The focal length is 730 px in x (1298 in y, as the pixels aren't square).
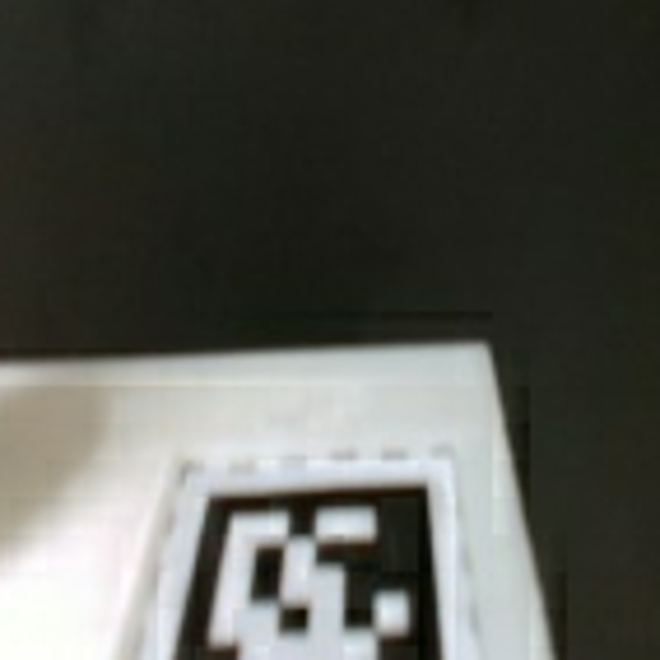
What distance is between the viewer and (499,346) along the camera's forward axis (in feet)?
0.46

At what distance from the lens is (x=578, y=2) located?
0.13 metres

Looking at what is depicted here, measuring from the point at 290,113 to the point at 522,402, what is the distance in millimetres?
55

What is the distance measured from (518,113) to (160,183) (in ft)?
0.21

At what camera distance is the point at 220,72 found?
13.2 centimetres

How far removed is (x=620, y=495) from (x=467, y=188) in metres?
0.05

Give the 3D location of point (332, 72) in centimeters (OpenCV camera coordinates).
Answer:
(0.0, -2.6, 13.1)

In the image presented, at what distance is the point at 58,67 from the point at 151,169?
0.059ft

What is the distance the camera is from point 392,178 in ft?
0.44

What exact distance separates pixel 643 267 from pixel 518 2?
3.8 centimetres

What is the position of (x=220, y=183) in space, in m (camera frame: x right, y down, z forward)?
(-0.020, -0.015, 0.136)

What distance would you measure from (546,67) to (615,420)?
4.3cm

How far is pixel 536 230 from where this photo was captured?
13.5 centimetres

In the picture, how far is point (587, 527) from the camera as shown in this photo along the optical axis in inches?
5.76

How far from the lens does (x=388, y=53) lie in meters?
0.13

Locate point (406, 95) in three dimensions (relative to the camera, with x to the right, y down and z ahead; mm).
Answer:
(14, -24, 131)

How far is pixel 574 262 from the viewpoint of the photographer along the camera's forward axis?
136mm

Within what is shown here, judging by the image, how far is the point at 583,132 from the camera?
13.1 centimetres
